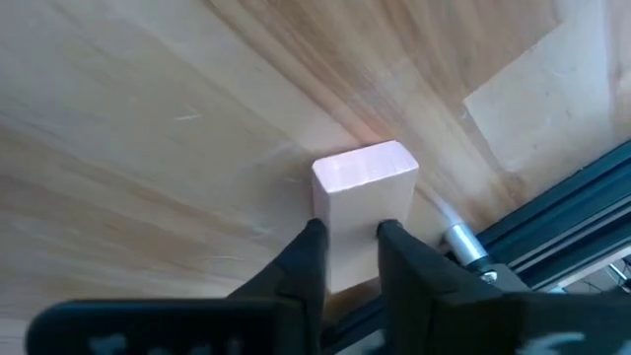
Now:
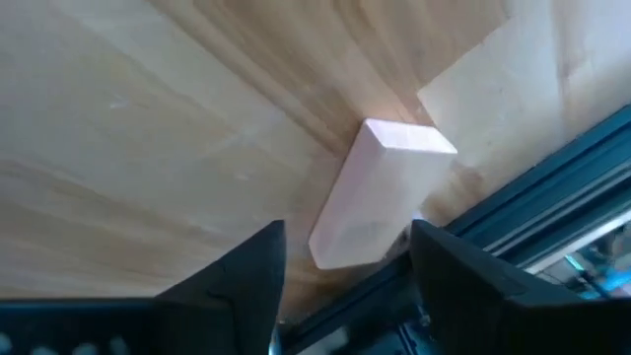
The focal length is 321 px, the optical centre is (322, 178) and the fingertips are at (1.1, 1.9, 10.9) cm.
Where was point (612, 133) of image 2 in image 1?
out of view
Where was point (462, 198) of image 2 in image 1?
[503, 202]
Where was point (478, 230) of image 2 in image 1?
[517, 236]
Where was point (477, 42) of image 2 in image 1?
[525, 49]
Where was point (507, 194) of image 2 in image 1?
[549, 199]
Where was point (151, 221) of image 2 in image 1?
[213, 224]
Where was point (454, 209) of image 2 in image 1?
[494, 213]
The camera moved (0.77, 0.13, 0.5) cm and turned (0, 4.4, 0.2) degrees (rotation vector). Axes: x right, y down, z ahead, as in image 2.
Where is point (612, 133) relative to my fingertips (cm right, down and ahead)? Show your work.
Same point in image 1: out of view, so can't triangulate
Depth by eye ≈ 14.3 cm
Right of the camera ≈ 13.1 cm
Down from the camera ≈ -2.0 cm
Offset = (right, down, depth) − fingertips = (13.1, -2.0, 14.3) − (1.1, 1.9, 10.9) = (12.0, -3.9, 3.4) cm
Would the fingertips close on that exact spot? no
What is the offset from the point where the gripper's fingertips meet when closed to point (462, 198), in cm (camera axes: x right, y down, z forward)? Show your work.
Same point in image 1: (503, 202)
Lens distortion: small
Without the rotation = (503, 202) rotated by (0, -4.4, -0.2) degrees = (472, 201)
Parallax in x = 472 − 462 = 10 px
Pixels from centre = 472 − 322 = 150 px
Depth = (focal length × move right − pixels from centre × move ahead) ÷ parallax = (321 × 0.77 − 150 × 0.5) ÷ 10 = (247.17 − 75) ÷ 10 = 172.17 ÷ 10 = 17.2 cm
Right of the camera = (x − centre x) × depth ÷ focal length = (462 − 322) × 17.2 ÷ 321 = 7.5 cm
Down from the camera = (y − centre y) × depth ÷ focal length = (198 − 178) × 17.2 ÷ 321 = 1.1 cm
Offset = (right, down, depth) − fingertips = (7.5, 1.1, 17.2) − (1.1, 1.9, 10.9) = (6.4, -0.8, 6.3) cm
Would the fingertips close on that exact spot? no
